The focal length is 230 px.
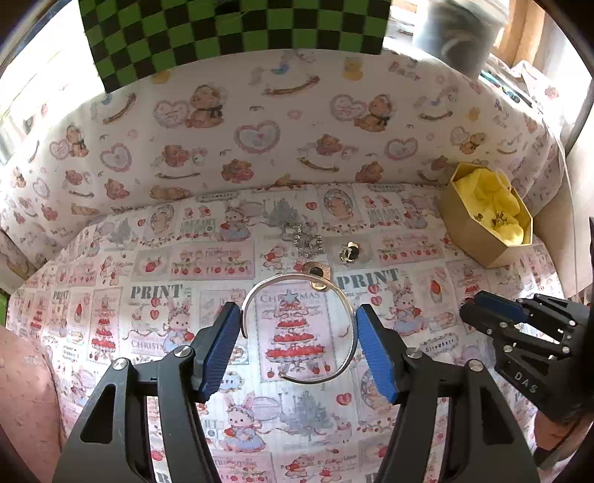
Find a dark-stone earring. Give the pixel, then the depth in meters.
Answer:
(349, 253), 0.182 meters

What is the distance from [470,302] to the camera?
0.150 m

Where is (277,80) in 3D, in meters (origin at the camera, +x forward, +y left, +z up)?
(0.126, 0.013, 0.115)

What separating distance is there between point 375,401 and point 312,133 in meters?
0.213

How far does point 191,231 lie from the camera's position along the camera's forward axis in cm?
19.2

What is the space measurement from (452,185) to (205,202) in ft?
0.822

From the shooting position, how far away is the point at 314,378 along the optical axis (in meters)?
0.141

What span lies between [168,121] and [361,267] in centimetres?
19.5

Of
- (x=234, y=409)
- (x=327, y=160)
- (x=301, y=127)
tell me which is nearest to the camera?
(x=234, y=409)

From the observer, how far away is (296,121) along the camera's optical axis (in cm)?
15.9

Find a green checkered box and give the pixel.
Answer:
[230, 26]

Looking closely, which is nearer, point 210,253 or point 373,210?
point 210,253

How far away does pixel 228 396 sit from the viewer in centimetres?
12.9

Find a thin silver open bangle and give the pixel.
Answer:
[300, 277]

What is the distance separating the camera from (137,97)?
10.8 centimetres

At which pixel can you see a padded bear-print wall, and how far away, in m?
[259,134], 0.166 m

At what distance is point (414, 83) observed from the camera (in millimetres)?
126

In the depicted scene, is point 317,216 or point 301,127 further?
point 317,216

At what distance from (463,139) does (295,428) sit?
0.303m

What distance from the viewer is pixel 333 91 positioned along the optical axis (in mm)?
137

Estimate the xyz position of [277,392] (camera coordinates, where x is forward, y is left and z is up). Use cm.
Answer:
(13.4, 1.3, -9.9)
